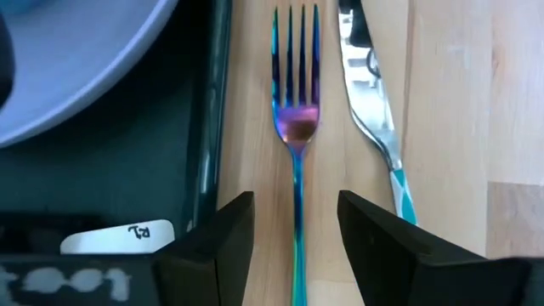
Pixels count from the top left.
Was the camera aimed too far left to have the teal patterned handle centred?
Yes
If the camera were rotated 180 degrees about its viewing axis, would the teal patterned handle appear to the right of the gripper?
No
